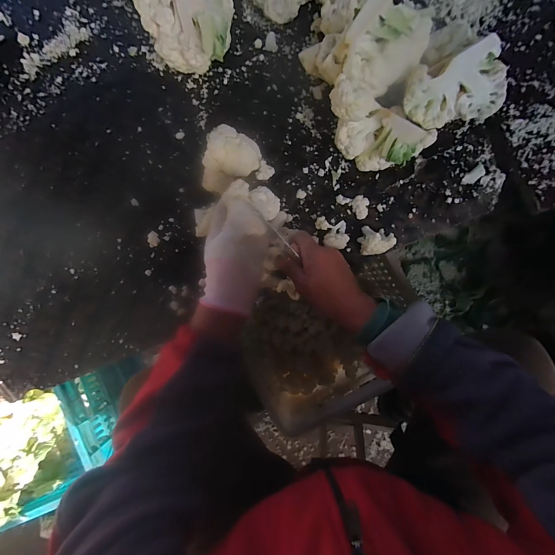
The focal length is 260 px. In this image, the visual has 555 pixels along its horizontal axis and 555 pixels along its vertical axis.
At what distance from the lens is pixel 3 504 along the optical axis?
529mm

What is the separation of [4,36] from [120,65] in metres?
0.214

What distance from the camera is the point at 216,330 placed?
0.934 feet

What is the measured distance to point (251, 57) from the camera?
1.360ft

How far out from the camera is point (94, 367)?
17.50 inches

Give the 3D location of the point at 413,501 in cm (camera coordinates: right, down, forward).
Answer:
(10.7, 17.7, 20.8)

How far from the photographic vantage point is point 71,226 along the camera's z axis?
1.432ft

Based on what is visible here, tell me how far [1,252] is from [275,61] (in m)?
0.557

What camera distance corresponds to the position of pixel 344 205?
417 mm

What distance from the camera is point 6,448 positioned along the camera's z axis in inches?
22.65

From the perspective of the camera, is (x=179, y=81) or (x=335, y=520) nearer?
(x=335, y=520)

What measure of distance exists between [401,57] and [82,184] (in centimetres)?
50.7

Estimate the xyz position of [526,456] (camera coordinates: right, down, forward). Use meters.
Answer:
(0.206, 0.148, 0.218)

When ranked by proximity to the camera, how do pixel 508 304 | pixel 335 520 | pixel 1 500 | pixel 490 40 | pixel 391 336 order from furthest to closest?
1. pixel 508 304
2. pixel 1 500
3. pixel 490 40
4. pixel 391 336
5. pixel 335 520

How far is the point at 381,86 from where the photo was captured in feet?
1.125

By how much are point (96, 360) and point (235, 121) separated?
454 mm

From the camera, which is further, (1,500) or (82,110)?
(1,500)

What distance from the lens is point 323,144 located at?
41.5 centimetres

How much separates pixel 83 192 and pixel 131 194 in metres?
0.085

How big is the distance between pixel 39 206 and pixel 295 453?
2.836 feet

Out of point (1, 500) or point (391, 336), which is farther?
point (1, 500)

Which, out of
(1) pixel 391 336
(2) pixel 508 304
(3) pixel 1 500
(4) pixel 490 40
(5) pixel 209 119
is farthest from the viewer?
(2) pixel 508 304

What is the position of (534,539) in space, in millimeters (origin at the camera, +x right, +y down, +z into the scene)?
(170, 173, 174)
